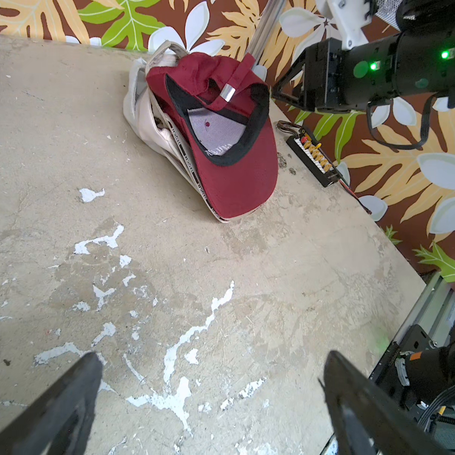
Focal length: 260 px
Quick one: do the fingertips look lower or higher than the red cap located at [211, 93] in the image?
lower
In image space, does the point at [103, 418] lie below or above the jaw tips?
below
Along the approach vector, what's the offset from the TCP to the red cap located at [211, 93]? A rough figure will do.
41 cm
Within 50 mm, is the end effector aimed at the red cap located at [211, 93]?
no
